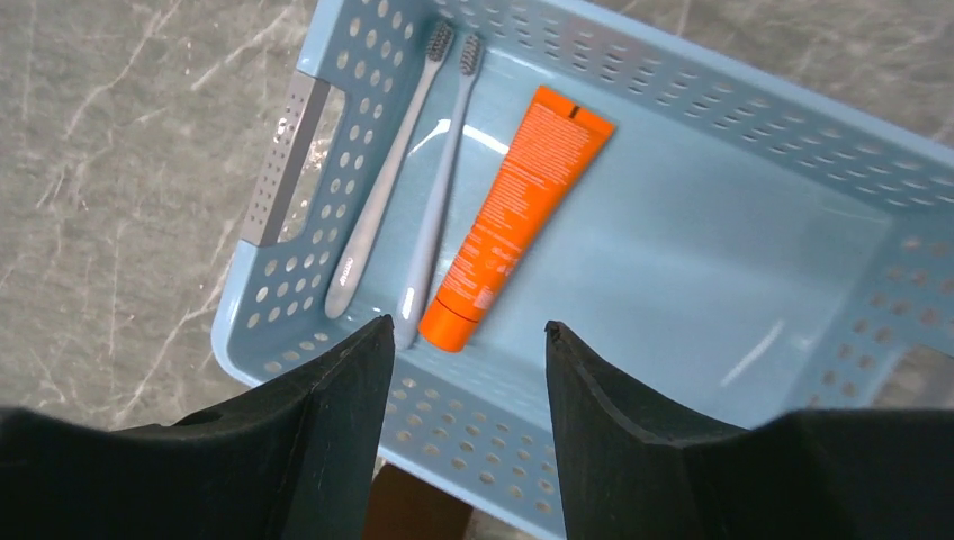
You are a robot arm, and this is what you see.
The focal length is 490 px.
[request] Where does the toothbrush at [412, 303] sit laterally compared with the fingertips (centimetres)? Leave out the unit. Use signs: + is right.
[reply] -3.8
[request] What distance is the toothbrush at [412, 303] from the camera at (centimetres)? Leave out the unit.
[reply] 29.2
